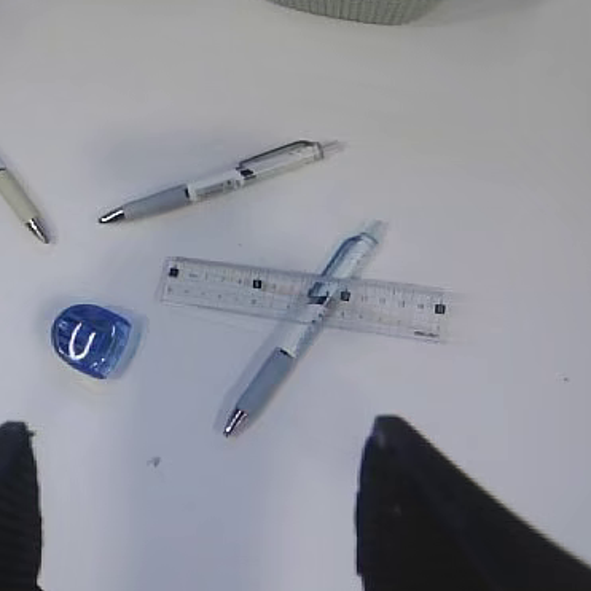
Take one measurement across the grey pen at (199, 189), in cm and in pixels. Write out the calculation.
True size ~ 14.5 cm
Opposite edges: (103, 224), (331, 142)
Size in the image = sqrt((331 - 103)**2 + (224 - 142)**2) = 242 px
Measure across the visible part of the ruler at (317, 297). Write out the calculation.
True size ~ 16.0 cm
Opposite edges: (162, 276), (446, 316)
Size in the image = sqrt((446 - 162)**2 + (316 - 276)**2) = 287 px
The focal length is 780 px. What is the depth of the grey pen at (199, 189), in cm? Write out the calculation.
Depth = focal length * true size / size in the image = 780 * 14.5 / 242 = 46.7 cm
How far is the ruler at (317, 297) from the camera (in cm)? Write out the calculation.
Depth = focal length * true size / size in the image = 780 * 16.0 / 287 = 43.5 cm
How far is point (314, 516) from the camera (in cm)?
40.8
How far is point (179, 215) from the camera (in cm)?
46.5
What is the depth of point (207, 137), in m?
0.48
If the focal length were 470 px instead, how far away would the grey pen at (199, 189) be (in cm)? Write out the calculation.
Depth = focal length * true size / size in the image = 470 * 14.5 / 242 = 28.2 cm
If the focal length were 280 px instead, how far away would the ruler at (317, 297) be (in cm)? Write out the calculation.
Depth = focal length * true size / size in the image = 280 * 16.0 / 287 = 15.6 cm
